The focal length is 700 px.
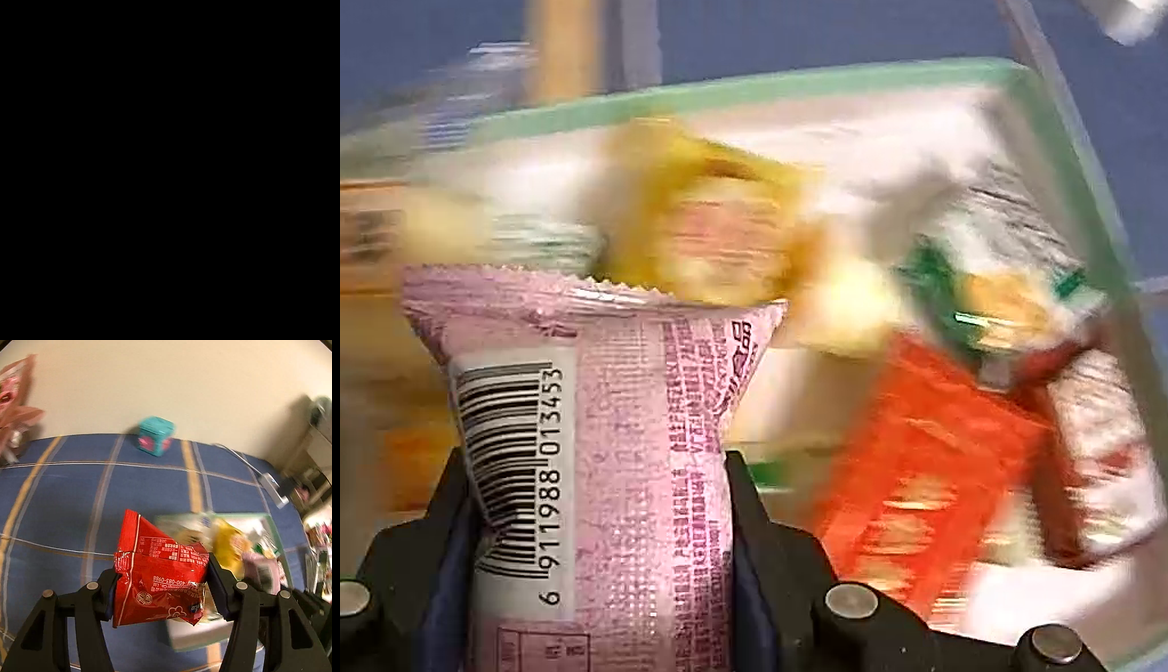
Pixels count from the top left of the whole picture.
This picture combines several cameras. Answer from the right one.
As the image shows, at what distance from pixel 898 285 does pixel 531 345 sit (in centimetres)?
17.5

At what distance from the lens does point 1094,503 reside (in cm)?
20.9

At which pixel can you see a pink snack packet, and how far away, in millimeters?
[605, 553], 89 millimeters

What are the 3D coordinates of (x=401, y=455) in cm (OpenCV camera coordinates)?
(-9.3, 3.4, 16.9)

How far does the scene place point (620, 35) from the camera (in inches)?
10.94

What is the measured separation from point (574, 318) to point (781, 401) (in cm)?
13.2

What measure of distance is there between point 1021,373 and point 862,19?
0.178 metres

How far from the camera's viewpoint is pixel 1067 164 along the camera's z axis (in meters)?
0.257

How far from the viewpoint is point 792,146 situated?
0.268 metres

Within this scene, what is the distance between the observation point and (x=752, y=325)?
111 mm

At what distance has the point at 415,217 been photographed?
0.159 metres

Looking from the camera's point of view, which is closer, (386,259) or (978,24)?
(386,259)

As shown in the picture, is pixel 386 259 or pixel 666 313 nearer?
pixel 666 313

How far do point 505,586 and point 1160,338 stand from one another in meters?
0.277

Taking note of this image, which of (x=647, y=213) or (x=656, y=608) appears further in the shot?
(x=647, y=213)

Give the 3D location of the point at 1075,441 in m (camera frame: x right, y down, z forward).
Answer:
(0.108, 0.036, 0.214)

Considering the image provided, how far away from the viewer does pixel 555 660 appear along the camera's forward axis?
8.3 cm

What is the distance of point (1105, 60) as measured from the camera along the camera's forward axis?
0.320 m
